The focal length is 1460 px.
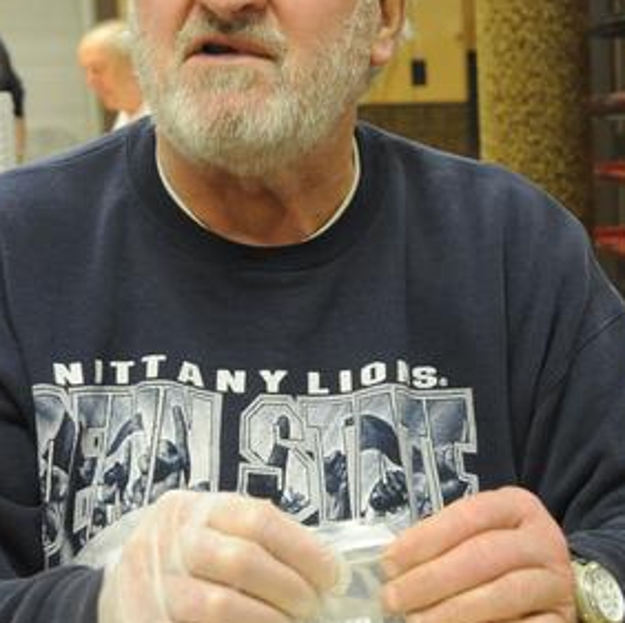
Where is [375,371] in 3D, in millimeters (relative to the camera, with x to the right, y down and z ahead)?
(52, 49, 1190)

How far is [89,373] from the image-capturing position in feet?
3.81

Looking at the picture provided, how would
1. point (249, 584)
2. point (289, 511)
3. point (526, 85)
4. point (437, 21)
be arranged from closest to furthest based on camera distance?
1. point (249, 584)
2. point (289, 511)
3. point (526, 85)
4. point (437, 21)

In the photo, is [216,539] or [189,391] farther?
[189,391]

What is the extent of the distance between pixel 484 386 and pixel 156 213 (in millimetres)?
306

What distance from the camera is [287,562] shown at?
0.76 m

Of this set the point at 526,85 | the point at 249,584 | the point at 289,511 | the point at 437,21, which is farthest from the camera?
the point at 437,21

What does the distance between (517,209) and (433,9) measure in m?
4.70

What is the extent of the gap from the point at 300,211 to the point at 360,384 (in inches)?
6.3

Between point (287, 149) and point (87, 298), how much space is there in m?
0.20

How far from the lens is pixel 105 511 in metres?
1.15

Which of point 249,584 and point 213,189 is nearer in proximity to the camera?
point 249,584

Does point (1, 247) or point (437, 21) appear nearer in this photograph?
point (1, 247)

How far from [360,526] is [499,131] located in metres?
1.69

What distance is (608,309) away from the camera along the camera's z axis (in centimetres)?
125

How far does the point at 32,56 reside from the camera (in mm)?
6072

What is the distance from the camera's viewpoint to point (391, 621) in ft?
2.63

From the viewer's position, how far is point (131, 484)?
3.77 ft

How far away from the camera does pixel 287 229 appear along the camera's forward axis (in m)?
1.24

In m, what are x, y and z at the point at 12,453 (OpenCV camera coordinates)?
(-0.23, 0.11, 1.13)

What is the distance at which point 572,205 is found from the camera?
2477 mm

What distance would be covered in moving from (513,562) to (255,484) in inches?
13.7

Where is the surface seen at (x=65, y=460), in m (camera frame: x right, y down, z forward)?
(-0.19, 0.12, 1.15)
